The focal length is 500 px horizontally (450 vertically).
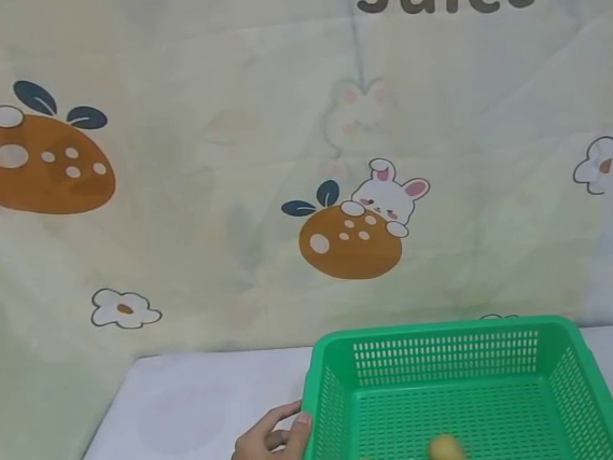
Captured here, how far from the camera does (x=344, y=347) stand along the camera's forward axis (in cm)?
66.4

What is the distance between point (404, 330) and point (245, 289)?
0.232 meters

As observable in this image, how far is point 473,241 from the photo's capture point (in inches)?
24.92

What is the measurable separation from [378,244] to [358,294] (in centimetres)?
11.0

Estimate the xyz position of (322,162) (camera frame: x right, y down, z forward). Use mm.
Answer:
(20, -87, 592)

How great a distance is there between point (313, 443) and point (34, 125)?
45.4cm

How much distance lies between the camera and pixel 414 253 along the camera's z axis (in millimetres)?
647

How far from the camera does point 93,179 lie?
613 mm

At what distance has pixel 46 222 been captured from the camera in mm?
645

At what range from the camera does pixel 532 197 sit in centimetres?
58.5

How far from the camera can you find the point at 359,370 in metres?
0.687

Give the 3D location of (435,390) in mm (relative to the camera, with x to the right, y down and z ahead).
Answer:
(176, 250, 678)

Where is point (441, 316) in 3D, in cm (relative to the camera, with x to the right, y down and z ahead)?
(19.8, 14.4, 72.7)

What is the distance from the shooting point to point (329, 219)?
0.641 m

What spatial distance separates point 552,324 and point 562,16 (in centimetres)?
41.2

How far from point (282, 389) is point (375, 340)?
0.590 ft

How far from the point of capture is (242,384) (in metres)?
0.774

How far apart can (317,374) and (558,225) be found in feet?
1.234
